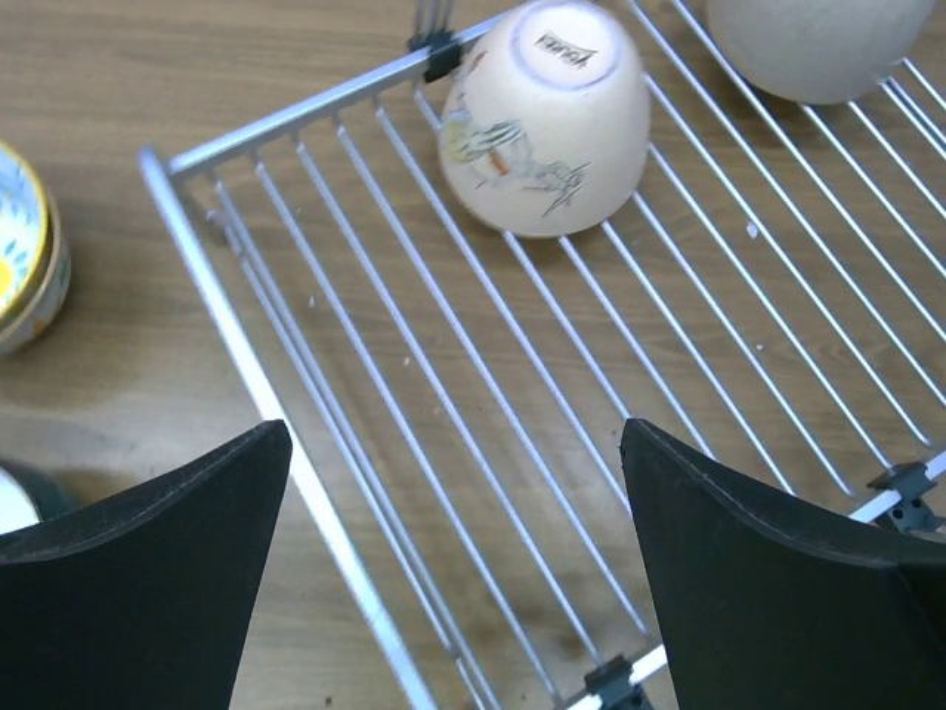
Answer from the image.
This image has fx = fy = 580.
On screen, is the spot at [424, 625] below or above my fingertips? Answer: The spot at [424, 625] appears below the fingertips in the camera image.
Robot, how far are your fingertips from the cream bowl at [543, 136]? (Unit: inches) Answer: About 6 inches.
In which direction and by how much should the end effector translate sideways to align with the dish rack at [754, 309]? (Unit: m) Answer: Roughly 0.17 metres to the right for the dish rack at [754, 309].
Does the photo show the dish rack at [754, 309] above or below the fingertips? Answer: The dish rack at [754, 309] appears above the fingertips in the photo.
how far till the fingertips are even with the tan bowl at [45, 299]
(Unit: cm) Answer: Around 13 centimetres forward.
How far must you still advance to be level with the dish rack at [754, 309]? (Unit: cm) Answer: 16 centimetres.
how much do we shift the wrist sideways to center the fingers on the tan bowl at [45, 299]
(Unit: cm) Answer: Something like 21 centimetres to the left.
